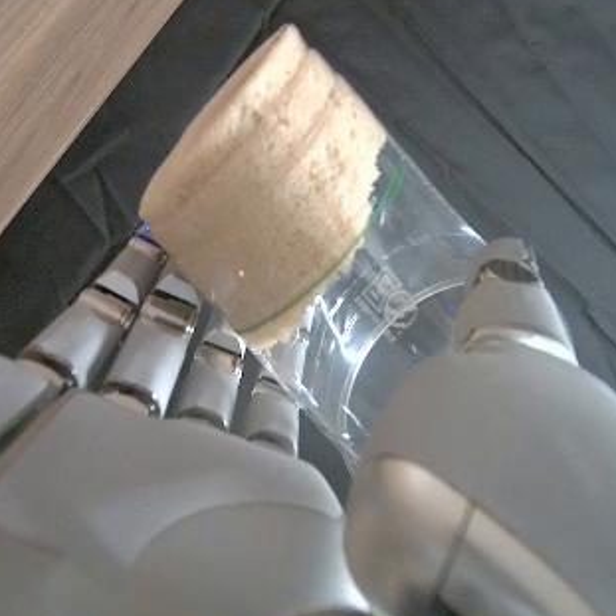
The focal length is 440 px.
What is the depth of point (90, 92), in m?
0.44
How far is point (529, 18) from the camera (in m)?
0.58
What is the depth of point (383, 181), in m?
0.11
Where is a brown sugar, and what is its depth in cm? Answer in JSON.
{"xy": [266, 183], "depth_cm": 9.6}
